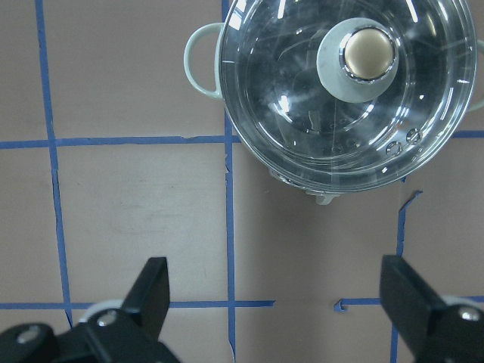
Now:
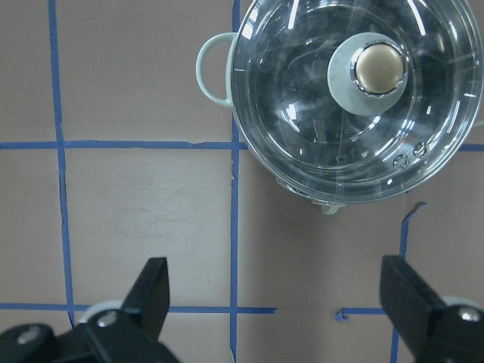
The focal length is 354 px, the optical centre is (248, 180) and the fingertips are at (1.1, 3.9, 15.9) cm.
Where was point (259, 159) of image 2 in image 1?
[252, 151]
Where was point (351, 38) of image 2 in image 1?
[339, 24]
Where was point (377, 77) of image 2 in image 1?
[366, 62]
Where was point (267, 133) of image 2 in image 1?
[259, 125]
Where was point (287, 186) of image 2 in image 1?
[281, 177]
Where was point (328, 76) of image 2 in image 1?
[317, 63]
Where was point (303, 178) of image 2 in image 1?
[298, 169]
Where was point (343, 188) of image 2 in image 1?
[338, 178]
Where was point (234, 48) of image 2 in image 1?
[222, 38]
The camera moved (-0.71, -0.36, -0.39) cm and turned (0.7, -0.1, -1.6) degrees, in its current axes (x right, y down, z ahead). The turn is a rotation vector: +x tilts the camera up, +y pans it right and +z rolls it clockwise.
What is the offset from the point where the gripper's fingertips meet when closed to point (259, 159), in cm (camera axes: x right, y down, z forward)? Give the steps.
Same point in image 1: (252, 151)
Lens distortion: small
Corrected for the turn = (252, 151) rotated by (-0.7, 0.1, 1.6) degrees = (253, 155)
Disparity in x = 253 - 259 = -6 px, too small to triangulate
Depth by eye: about 34.6 cm
Right of the camera = (x - centre x) * depth / focal length = (259 - 248) * 34.6 / 354 = 1.1 cm
Down from the camera = (y - centre y) * depth / focal length = (159 - 180) * 34.6 / 354 = -2.1 cm
From the fingertips = (right, down, depth) - fingertips = (1.1, -2.1, 34.6) - (1.1, 3.9, 15.9) = (0.0, -6.0, 18.7) cm
Would closing now pinch that exact spot? no
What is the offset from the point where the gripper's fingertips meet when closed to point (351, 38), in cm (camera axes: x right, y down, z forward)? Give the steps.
Same point in image 1: (339, 24)
Lens distortion: small
Corrected for the turn = (339, 24) rotated by (-0.7, 0.1, 1.6) degrees = (343, 32)
Disparity in x = 343 - 351 = -8 px, too small to triangulate
Depth by eye: about 29.5 cm
Right of the camera = (x - centre x) * depth / focal length = (351 - 248) * 29.5 / 354 = 8.6 cm
Down from the camera = (y - centre y) * depth / focal length = (38 - 180) * 29.5 / 354 = -11.8 cm
From the fingertips = (right, down, depth) - fingertips = (8.6, -11.8, 29.5) - (1.1, 3.9, 15.9) = (7.5, -15.7, 13.6) cm
Would closing now pinch that exact spot? no
